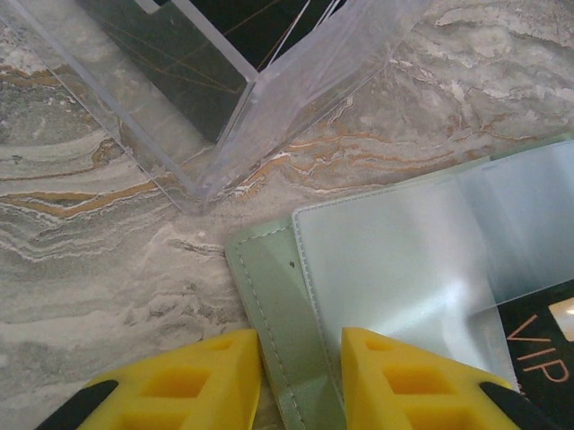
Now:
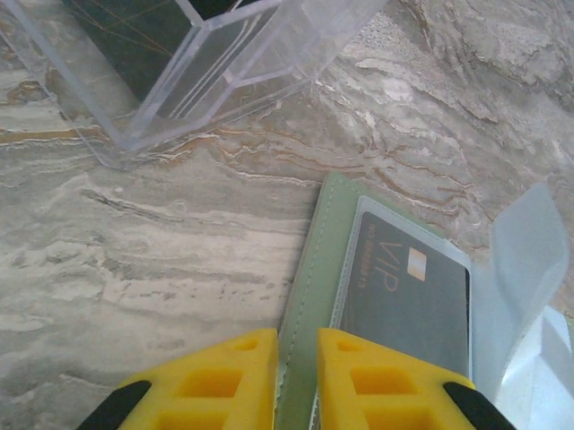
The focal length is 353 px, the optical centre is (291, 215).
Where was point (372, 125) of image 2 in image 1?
[461, 98]
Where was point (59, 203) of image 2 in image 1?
[152, 258]
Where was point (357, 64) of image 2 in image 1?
[437, 22]
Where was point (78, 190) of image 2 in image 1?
[165, 241]
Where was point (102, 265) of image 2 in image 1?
[198, 313]
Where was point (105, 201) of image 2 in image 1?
[191, 248]
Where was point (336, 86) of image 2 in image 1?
[414, 59]
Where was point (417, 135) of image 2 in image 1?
[519, 97]
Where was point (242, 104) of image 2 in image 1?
[310, 114]
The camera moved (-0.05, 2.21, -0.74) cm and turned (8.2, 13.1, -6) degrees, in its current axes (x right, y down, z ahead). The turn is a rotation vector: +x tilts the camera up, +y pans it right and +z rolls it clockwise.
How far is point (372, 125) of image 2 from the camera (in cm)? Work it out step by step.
Match in image 1: (461, 98)
Lens distortion: small
Without the rotation = (461, 98) rotated by (-8.2, -13.1, 6) degrees = (374, 171)
Shift in y = 171 - 125 = 46 px
Pixels from centre = 171 - 215 = -44 px
Depth = (focal length * move down - pixels from centre * move ahead) / shift = (353 * 2.21 - (-44) * (-0.74)) / 46 = (780.13 - 32.56) / 46 = 747.57 / 46 = 16.3 cm
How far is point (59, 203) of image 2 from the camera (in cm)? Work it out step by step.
Match in image 1: (152, 258)
Lens distortion: small
Without the rotation = (152, 258) rotated by (-8.2, -13.1, 6) degrees = (34, 298)
Shift in y = 298 - 203 = 95 px
Pixels from centre = 298 - 215 = 83 px
Depth = (focal length * move down - pixels from centre * move ahead) / shift = (353 * 2.21 - 83 * (-0.74)) / 95 = (780.13 - (-61.42)) / 95 = 841.55 / 95 = 8.9 cm
